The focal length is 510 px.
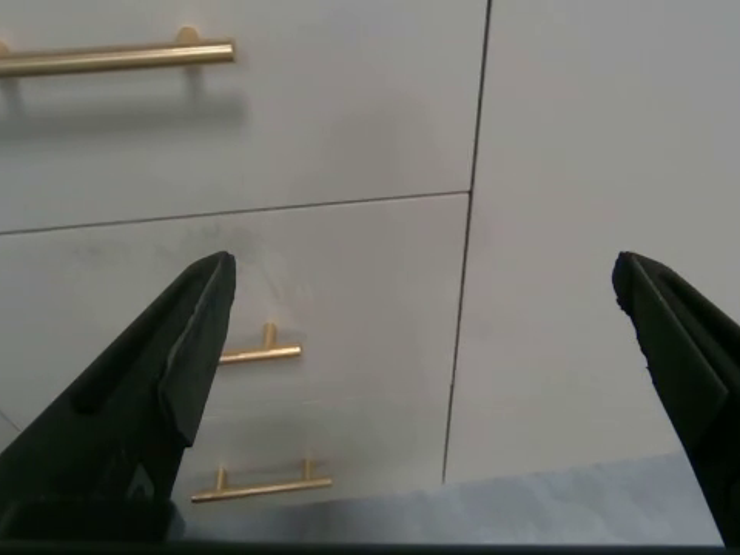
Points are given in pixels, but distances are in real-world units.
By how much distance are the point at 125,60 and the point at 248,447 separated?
0.43 meters

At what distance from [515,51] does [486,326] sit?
250 millimetres

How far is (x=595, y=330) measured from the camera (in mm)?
490

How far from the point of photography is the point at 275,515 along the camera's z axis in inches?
28.14

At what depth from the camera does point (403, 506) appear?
70.5 cm

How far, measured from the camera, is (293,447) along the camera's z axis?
0.57 m

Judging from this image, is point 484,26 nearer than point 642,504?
Yes

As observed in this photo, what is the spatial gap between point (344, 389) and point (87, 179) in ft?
0.97

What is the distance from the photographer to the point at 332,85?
11.26 inches

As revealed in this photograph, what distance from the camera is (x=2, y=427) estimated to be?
1.552 feet

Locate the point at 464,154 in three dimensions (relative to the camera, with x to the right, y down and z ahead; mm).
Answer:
(62, -81, 329)

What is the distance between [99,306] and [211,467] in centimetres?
28.4

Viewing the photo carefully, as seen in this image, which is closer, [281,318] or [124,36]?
[124,36]

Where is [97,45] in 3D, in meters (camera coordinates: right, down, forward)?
(-0.136, -0.116, 0.255)

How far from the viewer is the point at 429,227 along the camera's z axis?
369 millimetres

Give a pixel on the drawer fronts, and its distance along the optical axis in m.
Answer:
(285,154), 0.313 m

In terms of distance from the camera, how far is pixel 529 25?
0.898 ft

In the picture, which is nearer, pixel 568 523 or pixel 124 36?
pixel 124 36
